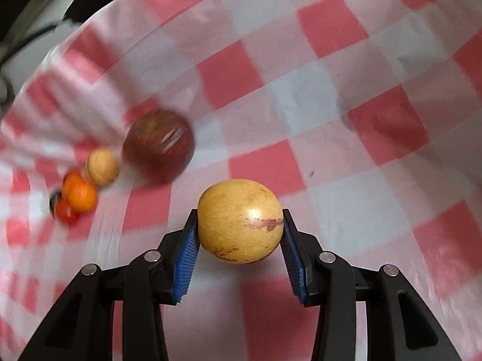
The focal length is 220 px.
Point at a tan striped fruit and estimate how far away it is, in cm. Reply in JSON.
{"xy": [239, 213], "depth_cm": 9.3}
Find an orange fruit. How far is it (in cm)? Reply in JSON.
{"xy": [80, 196], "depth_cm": 19.4}
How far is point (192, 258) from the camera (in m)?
0.091
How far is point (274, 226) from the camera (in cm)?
9.6
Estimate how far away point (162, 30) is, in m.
0.160
